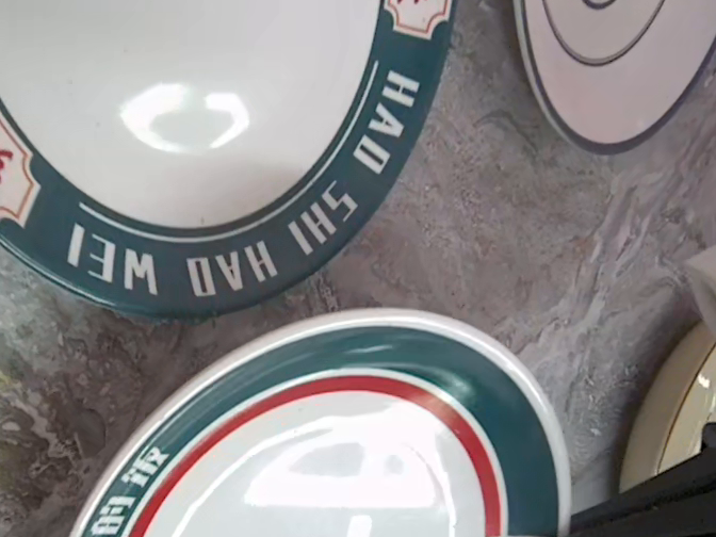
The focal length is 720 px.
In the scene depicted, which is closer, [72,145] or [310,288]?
[72,145]

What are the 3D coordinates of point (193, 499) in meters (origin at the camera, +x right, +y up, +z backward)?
(-0.045, -0.059, -0.187)

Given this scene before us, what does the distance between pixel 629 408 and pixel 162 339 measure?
348 millimetres

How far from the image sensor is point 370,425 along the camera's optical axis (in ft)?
0.703

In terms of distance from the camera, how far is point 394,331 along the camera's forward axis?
0.647 ft

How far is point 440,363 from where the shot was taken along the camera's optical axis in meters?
0.212

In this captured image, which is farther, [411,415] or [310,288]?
[310,288]

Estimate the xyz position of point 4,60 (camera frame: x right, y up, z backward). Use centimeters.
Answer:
(-8.2, 4.5, -16.5)

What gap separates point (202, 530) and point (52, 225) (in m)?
0.088

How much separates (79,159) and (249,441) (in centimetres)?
8.3

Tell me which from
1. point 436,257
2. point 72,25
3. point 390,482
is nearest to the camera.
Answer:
point 72,25

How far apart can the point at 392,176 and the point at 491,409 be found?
7.8 cm

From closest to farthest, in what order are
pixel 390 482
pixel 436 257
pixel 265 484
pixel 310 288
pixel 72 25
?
pixel 72 25, pixel 265 484, pixel 390 482, pixel 310 288, pixel 436 257

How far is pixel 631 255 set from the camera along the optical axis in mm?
427

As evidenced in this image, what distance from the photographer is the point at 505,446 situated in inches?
9.39

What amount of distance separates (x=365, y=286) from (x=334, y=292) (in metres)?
0.017

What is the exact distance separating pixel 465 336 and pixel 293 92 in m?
0.087

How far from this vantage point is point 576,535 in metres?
0.255

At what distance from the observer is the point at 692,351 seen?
0.458m

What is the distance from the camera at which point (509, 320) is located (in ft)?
1.173

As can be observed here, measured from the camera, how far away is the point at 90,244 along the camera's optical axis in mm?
181

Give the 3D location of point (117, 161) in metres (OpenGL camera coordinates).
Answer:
(-0.064, 0.026, -0.190)
